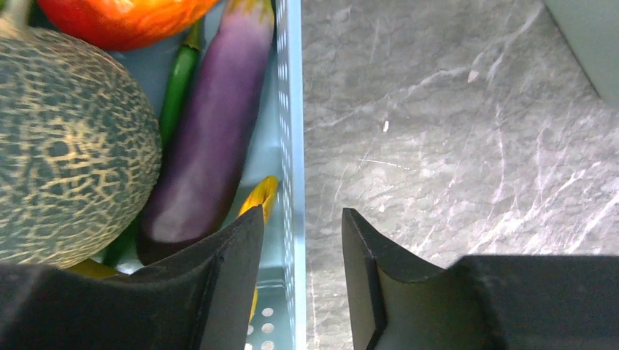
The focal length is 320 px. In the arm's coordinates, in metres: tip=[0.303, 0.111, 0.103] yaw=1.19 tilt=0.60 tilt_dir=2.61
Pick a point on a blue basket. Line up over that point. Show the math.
Blue basket: pixel (276, 321)
Where the gripper would land: (302, 207)
Gap right in the image ≈ -0.019 m
Gap up in the image ≈ -0.113 m
Image right, in the arm's axes = (cos(yaw), sin(yaw)) = (cos(1.19), sin(1.19)) = (0.372, 0.928)
Image up, in the arm's axes = (-sin(yaw), cos(yaw)) = (-0.928, 0.372)
Move = gap right × image right + gap up × image up = -0.019 × (0.372, 0.928) + (-0.113) × (-0.928, 0.372) = (0.098, -0.060) m
Goal = tip + move = (0.303, 0.111) + (0.098, -0.060) = (0.401, 0.051) m
Length of the move = √(0.098² + (-0.060)²) = 0.115 m
Lined up already (within 0.02 m)? 0.115 ≥ 0.02, so no
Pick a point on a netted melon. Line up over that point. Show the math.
Netted melon: pixel (80, 149)
Where the gripper would land: (302, 207)
Gap right in the image ≈ -0.085 m
Gap up in the image ≈ 0.036 m
Image right, in the arm's axes = (cos(yaw), sin(yaw)) = (cos(1.19), sin(1.19)) = (0.372, 0.928)
Image up, in the arm's axes = (-sin(yaw), cos(yaw)) = (-0.928, 0.372)
Move = gap right × image right + gap up × image up = -0.085 × (0.372, 0.928) + 0.036 × (-0.928, 0.372) = (-0.065, -0.065) m
Goal = tip + move = (0.303, 0.111) + (-0.065, -0.065) = (0.238, 0.046) m
Length of the move = √((-0.065)² + (-0.065)²) = 0.092 m
Lined up already (within 0.02 m)? 0.092 ≥ 0.02, so no
